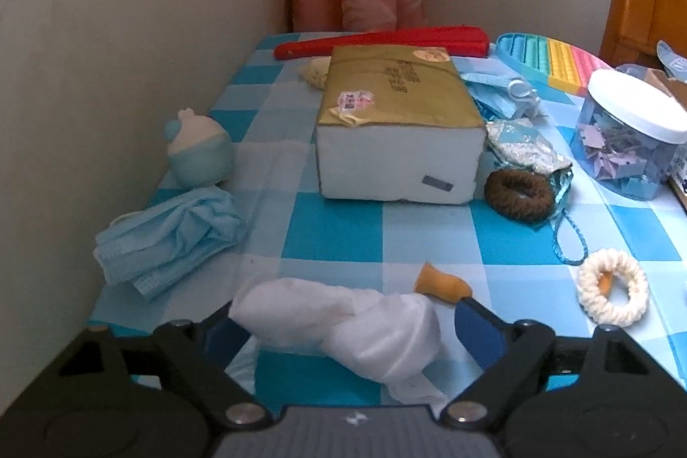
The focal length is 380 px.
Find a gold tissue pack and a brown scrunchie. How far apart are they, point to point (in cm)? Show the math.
Gold tissue pack: at (395, 125), depth ≈ 19.8 cm
Brown scrunchie: at (518, 194), depth ≈ 22.3 cm
Difference across the image ≈ 8.8 cm
Depth difference = 22.3 − 19.8 = 2.5 cm
Total distance = √(difference across the image² + depth difference²) = √(8.8² + 2.5²) = 9.1 cm
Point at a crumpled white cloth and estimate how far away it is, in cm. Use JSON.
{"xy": [350, 328], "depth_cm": 13.1}
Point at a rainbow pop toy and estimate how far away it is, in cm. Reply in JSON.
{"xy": [547, 56], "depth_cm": 44.4}
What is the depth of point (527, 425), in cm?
5.3
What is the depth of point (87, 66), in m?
0.160
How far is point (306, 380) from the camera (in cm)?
15.3
